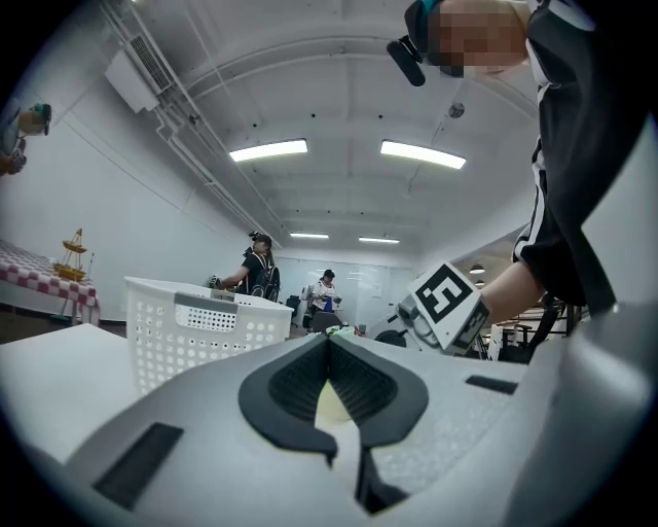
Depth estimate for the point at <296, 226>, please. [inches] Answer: Approximately 221.7 in.
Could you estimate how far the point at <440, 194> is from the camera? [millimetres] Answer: Somewhere near 3210 mm.
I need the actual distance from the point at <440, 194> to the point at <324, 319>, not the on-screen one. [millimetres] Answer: It's about 3925 mm.
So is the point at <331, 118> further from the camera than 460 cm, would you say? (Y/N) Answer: N
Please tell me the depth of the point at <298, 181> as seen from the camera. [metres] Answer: About 3.511 m from the camera.
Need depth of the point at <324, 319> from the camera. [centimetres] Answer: It's about 211.4 cm away.
